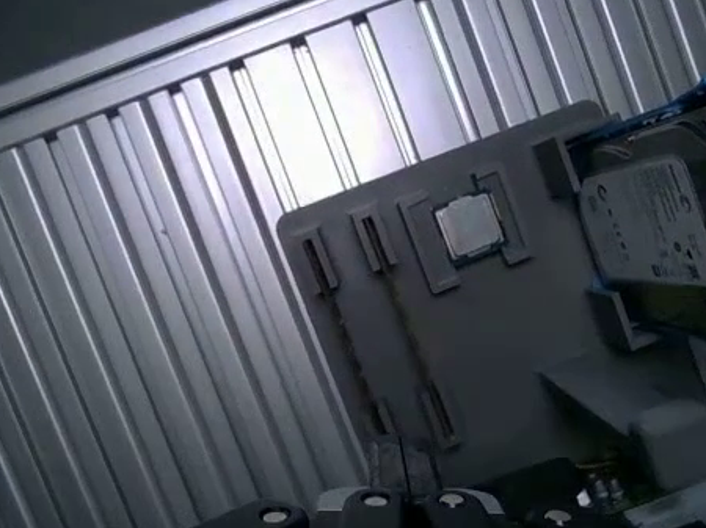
Input: Compute the depth of the grey holder located at x=512, y=334 in camera coordinates.
Output: About 0.372 metres
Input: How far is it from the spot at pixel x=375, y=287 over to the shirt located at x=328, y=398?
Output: Not found
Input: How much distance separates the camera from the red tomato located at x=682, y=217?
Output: Can't see any red tomato
Input: Depth estimate for the spot at pixel x=182, y=304, please.
Output: About 0.376 metres
